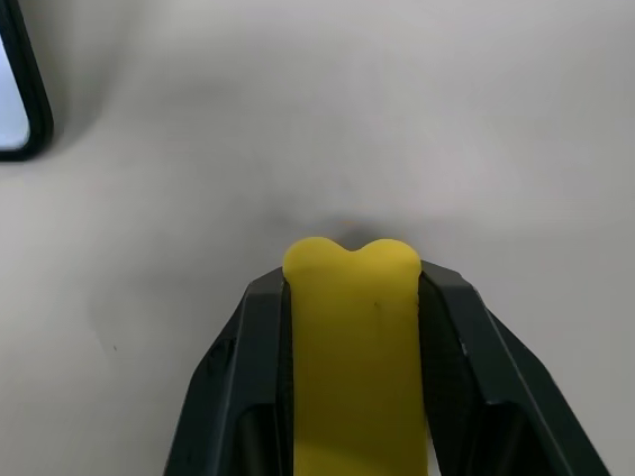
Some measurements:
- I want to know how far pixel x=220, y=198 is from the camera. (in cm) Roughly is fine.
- Roughly 12cm from the viewpoint.
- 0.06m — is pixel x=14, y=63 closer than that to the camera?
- no
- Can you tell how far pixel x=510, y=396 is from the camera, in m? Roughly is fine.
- Estimated at 0.06m.
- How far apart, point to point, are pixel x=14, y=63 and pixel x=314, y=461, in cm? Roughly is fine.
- My estimate is 11cm.
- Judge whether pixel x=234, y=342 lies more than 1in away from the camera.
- yes
